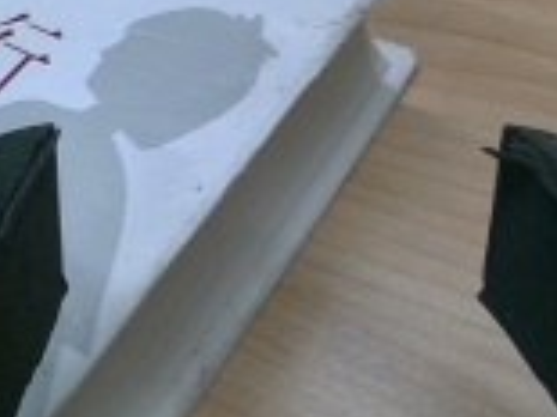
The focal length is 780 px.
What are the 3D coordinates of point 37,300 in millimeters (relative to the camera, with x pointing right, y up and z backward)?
(-26, -10, -83)

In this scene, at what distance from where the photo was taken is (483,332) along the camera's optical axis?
15.1cm

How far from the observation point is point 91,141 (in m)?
0.13

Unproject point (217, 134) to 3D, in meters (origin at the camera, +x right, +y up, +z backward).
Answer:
(-0.010, 0.012, -0.128)

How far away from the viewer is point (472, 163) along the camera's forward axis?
0.553ft

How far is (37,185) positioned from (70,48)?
6.7cm

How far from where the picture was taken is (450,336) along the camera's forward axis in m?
0.15

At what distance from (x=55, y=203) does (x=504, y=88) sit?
0.12m

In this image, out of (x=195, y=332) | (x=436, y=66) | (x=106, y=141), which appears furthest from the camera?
(x=436, y=66)

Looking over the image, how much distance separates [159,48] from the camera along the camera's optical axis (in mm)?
139

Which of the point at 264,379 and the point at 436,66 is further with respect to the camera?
the point at 436,66

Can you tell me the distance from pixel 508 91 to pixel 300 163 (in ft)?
0.17

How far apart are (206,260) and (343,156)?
0.04 meters

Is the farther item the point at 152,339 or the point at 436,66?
the point at 436,66

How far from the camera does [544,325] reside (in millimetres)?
90

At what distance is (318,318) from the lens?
0.16 meters

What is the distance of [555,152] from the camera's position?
9.0cm

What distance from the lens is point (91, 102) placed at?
13.5cm

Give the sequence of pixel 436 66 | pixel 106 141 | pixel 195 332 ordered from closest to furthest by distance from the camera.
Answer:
pixel 106 141 < pixel 195 332 < pixel 436 66

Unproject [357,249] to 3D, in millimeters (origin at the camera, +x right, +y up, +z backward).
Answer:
(16, -8, -163)

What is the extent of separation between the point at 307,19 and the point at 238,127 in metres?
0.03
